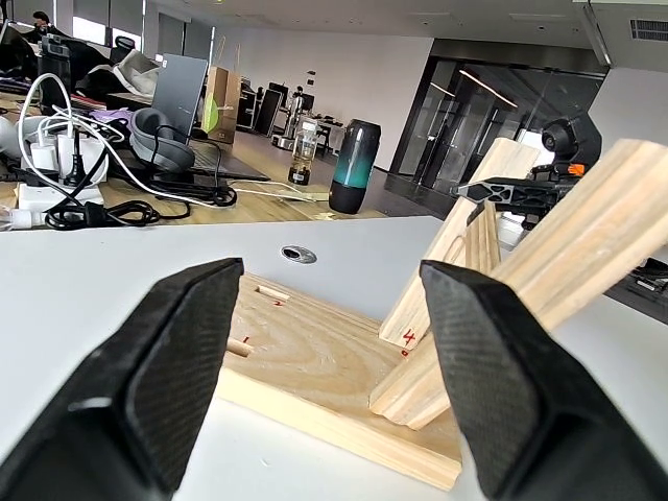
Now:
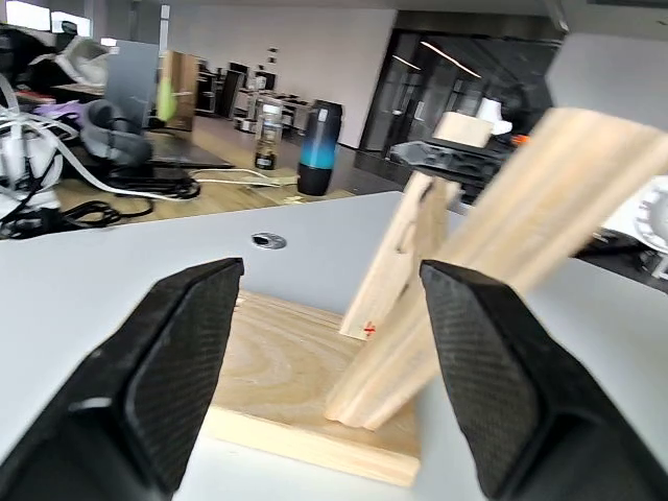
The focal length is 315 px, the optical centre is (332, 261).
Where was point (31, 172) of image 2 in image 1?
[80, 169]
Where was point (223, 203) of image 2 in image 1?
[257, 213]
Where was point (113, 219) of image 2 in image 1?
[152, 220]
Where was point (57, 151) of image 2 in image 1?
[105, 152]
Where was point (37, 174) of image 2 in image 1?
[85, 172]
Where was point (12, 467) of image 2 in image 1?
on the gripper
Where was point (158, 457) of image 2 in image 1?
on the gripper
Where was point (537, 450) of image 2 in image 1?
on the gripper
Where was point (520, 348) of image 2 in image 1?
on the gripper
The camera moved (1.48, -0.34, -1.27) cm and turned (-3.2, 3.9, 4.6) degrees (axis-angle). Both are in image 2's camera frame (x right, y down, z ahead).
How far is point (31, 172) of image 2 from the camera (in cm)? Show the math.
In image 1: (80, 169)
Lens distortion: small
With the camera's turn undone = (80, 169) rotated by (3.2, -3.9, -4.6) degrees = (30, 166)
Disparity in y = 166 - 172 = -6 px, too small to triangulate
Depth by eye ≈ 43.9 cm
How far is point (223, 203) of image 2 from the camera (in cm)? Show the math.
In image 1: (257, 213)
Lens distortion: small
With the camera's turn undone = (257, 213) rotated by (3.2, -3.9, -4.6) degrees = (229, 201)
Disparity in x = 229 - 223 = 6 px, too small to triangulate
Depth by eye ≈ 68.9 cm
